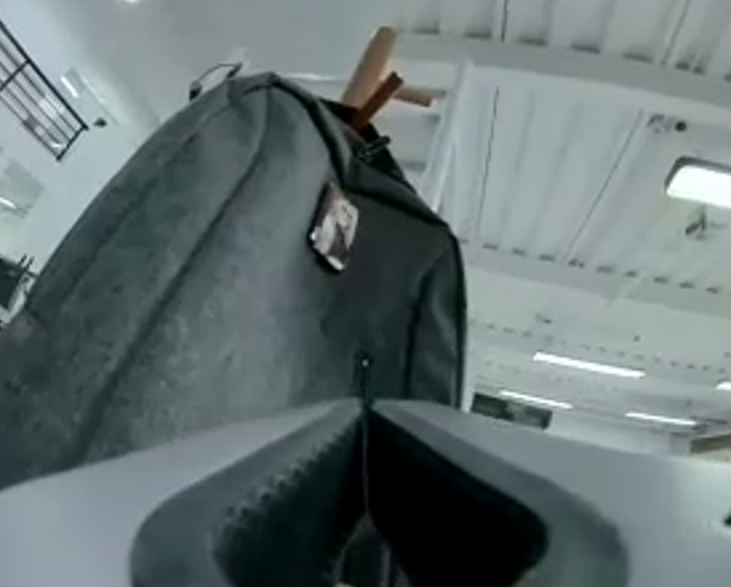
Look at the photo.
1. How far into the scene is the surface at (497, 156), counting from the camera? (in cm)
about 208.2 cm
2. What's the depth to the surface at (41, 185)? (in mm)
about 3722 mm
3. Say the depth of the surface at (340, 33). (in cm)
about 167.2 cm
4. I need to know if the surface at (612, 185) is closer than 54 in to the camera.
no
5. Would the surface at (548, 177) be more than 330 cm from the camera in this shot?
no
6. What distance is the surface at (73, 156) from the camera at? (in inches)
about 153.5 in
